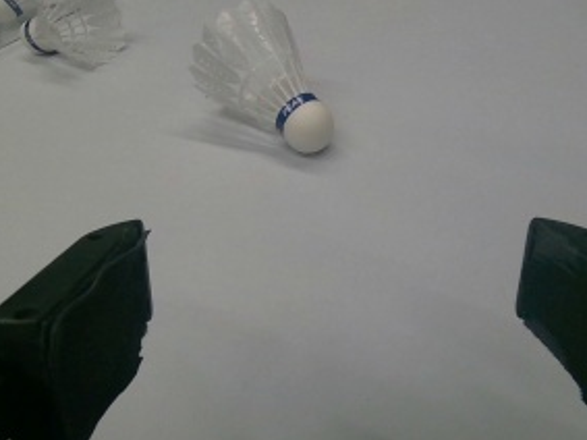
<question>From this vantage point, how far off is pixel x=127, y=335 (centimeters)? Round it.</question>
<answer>Roughly 8 cm.</answer>
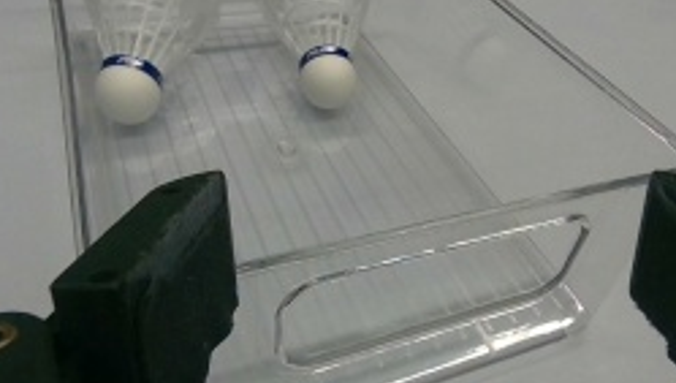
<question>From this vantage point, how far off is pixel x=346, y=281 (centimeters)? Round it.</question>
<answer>Roughly 21 cm.</answer>
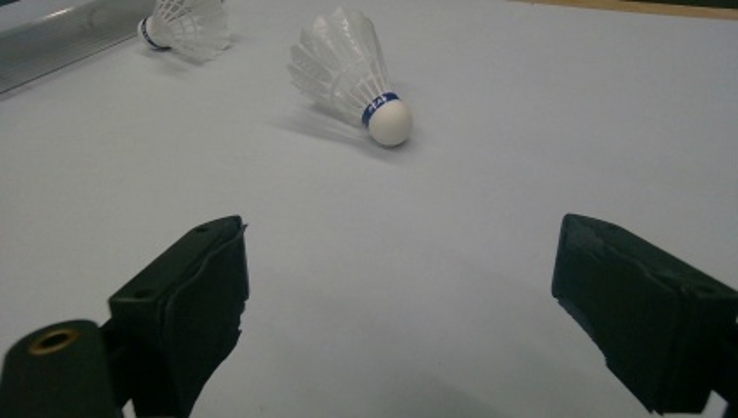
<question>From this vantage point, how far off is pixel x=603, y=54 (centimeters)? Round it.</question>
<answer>Roughly 29 cm.</answer>
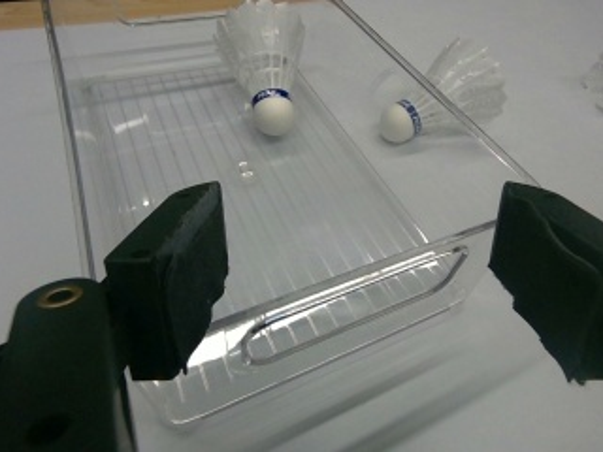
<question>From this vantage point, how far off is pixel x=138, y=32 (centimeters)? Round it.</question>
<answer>Roughly 35 cm.</answer>
